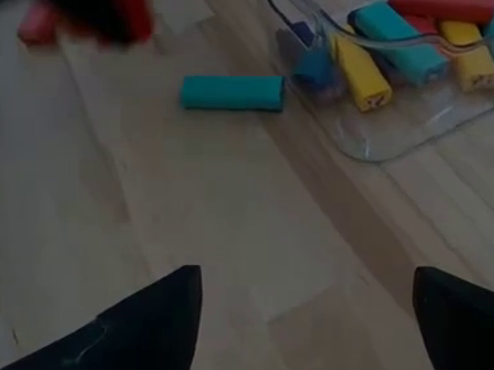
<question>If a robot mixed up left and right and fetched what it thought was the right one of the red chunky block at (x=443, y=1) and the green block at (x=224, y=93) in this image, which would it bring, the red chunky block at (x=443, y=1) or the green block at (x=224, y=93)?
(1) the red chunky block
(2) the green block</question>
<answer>2</answer>
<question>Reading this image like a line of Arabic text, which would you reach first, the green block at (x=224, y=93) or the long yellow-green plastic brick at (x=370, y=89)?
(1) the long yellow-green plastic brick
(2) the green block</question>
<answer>1</answer>
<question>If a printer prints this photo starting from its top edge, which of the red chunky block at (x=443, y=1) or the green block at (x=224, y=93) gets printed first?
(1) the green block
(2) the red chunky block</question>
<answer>2</answer>
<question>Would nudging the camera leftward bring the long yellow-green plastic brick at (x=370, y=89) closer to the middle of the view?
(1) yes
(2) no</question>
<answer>2</answer>
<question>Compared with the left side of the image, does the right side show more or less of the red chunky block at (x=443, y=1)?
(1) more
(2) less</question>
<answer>1</answer>
